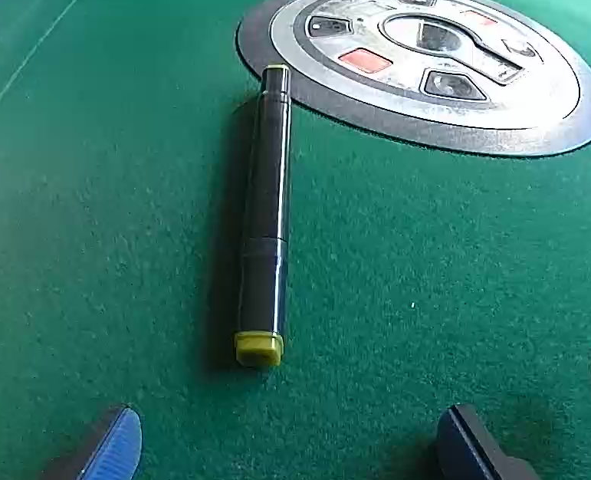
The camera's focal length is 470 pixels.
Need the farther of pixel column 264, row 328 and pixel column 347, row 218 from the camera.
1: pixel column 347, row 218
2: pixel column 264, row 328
1
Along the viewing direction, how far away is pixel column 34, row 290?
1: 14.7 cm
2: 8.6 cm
1
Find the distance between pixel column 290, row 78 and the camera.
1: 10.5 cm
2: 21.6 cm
2
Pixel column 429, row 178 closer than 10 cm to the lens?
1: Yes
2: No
2
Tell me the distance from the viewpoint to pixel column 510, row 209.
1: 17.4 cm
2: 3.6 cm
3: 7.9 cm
1
